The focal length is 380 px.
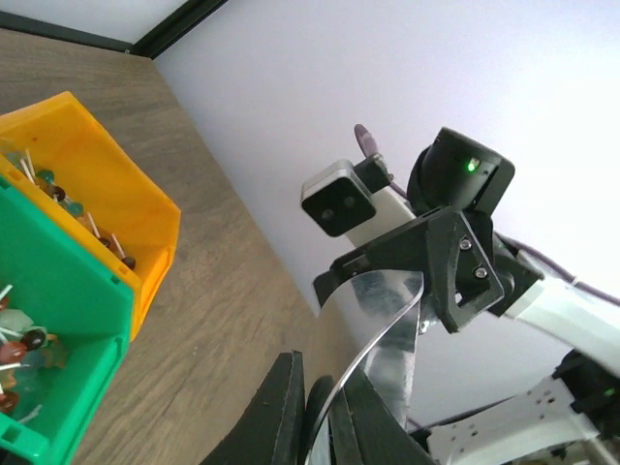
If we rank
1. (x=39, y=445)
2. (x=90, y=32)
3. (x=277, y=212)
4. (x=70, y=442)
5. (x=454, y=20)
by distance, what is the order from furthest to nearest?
(x=277, y=212) → (x=454, y=20) → (x=90, y=32) → (x=70, y=442) → (x=39, y=445)

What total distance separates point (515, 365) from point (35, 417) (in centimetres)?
82.5

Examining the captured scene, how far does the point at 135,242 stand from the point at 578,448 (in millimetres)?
567

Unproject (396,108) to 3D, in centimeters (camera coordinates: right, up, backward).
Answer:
(14.8, 22.8, -67.6)

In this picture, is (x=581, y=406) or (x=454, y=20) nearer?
(x=581, y=406)

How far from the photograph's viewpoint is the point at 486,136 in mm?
661

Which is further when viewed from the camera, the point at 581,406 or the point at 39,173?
the point at 581,406

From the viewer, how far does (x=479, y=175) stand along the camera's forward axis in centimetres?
30.2

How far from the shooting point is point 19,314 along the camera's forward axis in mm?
266

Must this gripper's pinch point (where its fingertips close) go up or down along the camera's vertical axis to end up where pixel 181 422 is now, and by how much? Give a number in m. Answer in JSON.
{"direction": "down", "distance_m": 0.144}

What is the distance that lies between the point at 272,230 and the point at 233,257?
0.656 feet

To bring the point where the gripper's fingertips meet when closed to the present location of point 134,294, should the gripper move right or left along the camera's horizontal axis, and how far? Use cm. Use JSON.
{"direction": "left", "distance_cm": 13.4}

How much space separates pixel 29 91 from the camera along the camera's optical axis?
38.4cm

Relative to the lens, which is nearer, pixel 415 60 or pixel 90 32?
pixel 90 32

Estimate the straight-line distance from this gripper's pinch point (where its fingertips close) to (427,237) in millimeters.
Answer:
162

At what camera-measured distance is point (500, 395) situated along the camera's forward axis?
2.668 feet

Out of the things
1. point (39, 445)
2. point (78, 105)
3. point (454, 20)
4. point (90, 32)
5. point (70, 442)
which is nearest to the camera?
point (39, 445)

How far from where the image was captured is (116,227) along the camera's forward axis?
37.8 centimetres

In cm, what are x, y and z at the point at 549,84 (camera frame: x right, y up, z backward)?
(39.0, 25.0, -62.1)

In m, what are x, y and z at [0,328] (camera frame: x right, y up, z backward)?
(-0.210, -0.062, -0.252)

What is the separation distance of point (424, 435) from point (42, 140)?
585 millimetres

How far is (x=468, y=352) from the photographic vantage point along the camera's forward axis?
79.3cm

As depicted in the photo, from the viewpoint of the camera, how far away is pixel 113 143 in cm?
33.9

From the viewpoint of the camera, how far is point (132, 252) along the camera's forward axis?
387 millimetres

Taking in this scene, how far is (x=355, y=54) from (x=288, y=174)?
247 millimetres

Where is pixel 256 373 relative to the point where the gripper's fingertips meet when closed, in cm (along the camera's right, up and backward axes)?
(-7.7, -14.8, -40.7)
